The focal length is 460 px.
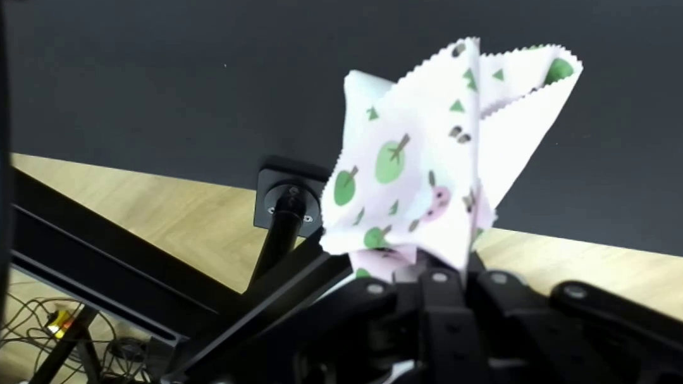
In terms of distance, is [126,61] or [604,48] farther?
[126,61]

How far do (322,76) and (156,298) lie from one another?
22.0cm

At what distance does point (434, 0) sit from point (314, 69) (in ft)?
0.365

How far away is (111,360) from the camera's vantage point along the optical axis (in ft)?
6.402

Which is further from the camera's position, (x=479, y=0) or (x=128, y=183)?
(x=128, y=183)

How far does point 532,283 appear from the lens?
155.2 cm

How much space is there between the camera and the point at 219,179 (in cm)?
48.1

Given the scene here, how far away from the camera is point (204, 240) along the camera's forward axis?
160.4 centimetres

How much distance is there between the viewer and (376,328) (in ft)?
0.385

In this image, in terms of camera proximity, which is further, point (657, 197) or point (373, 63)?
point (657, 197)

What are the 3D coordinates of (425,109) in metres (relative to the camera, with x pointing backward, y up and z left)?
(-0.156, 0.028, -0.028)

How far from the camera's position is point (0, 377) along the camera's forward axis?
2221 millimetres

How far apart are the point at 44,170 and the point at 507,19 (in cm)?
155.7

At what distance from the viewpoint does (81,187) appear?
1.528 metres

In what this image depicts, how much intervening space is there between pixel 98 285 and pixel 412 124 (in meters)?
0.251

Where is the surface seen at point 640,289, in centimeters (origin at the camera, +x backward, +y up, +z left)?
(-151.3, -32.7, -100.6)

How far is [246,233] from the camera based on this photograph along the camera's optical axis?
156.3cm

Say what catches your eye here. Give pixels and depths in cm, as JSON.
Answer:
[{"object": "white cloth", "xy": [399, 166], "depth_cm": 16.1}]
